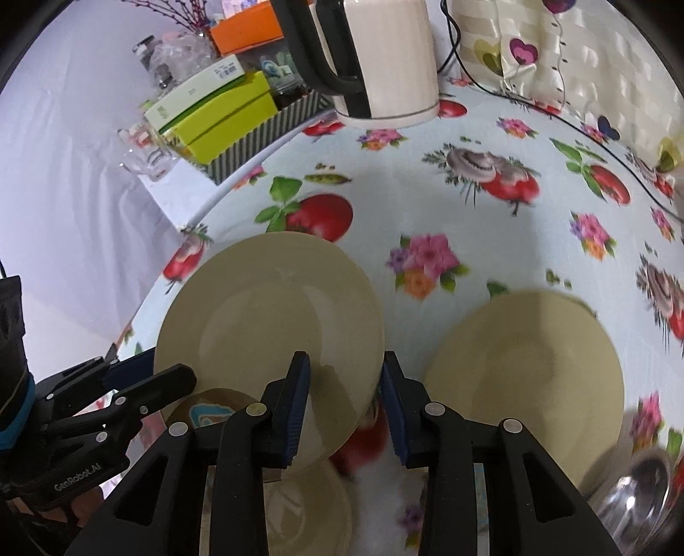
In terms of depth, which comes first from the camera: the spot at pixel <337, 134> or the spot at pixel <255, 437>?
The spot at pixel <255, 437>.
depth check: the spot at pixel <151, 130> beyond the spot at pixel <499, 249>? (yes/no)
Yes.
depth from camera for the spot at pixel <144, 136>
Roughly 382 mm.
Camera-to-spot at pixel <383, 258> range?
Roughly 193 mm.
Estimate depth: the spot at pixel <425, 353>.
Roughly 156 mm.
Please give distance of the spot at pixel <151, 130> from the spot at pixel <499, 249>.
Roughly 670 mm.
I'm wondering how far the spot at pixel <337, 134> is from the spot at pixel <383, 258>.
Roughly 202 mm.
